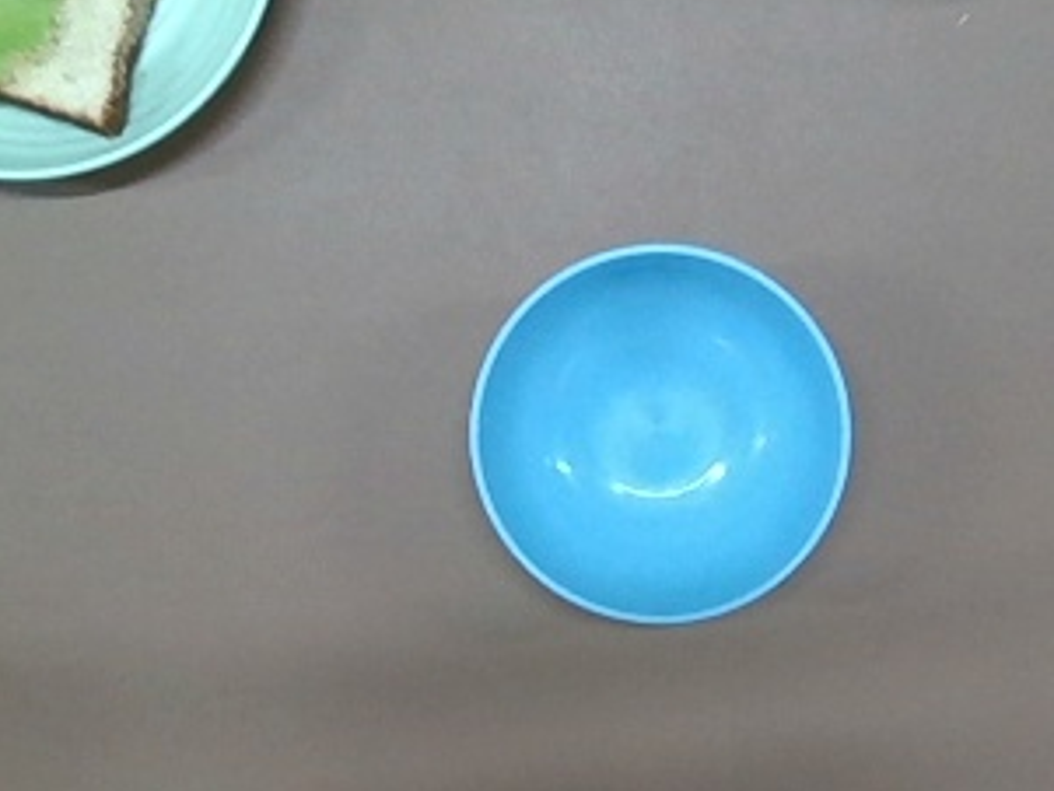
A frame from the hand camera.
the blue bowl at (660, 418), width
0.140 metres.
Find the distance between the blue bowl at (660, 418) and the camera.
0.524 metres.
